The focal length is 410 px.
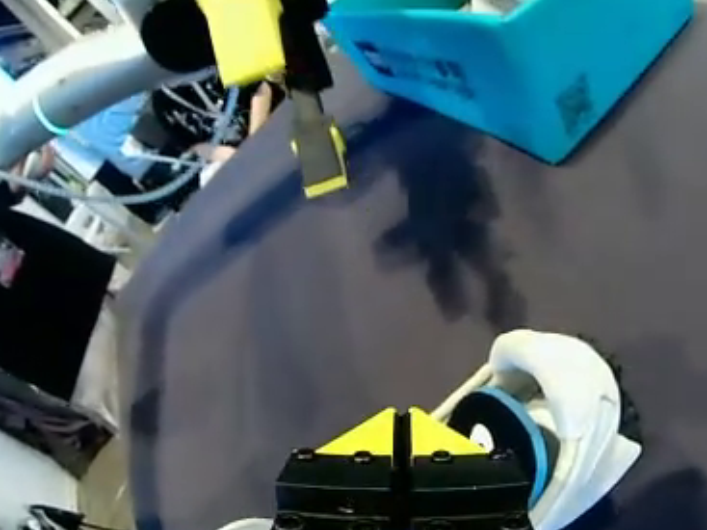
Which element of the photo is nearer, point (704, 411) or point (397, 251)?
point (704, 411)

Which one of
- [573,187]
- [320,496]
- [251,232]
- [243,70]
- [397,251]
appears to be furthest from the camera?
[251,232]

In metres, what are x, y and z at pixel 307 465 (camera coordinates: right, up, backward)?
(-0.011, -0.042, -0.078)

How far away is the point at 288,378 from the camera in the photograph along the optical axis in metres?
0.366

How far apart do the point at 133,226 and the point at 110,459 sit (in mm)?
2373

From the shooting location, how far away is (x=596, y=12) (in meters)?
0.225

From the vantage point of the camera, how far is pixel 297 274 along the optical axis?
43.5 cm

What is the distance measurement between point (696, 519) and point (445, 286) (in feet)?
0.816

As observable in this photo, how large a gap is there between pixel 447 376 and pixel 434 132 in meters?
0.270

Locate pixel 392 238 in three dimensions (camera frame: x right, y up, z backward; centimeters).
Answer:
(3.6, 2.5, -37.6)

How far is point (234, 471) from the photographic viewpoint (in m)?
0.348

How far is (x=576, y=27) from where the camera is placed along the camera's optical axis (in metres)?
0.226

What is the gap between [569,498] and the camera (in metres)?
0.127

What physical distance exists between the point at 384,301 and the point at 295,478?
10.81 inches

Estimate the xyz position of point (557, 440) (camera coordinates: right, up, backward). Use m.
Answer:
(0.075, -0.067, -0.128)

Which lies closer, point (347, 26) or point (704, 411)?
point (704, 411)

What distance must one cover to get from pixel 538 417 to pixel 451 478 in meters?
0.089

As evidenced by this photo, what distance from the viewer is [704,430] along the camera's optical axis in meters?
0.149

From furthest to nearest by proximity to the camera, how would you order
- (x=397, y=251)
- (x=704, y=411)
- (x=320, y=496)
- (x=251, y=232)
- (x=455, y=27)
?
1. (x=251, y=232)
2. (x=397, y=251)
3. (x=455, y=27)
4. (x=704, y=411)
5. (x=320, y=496)

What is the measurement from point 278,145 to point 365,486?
2.093 ft

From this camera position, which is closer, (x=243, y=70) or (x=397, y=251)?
(x=243, y=70)

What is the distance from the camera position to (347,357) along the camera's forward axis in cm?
33.7

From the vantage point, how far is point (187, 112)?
56.58 inches
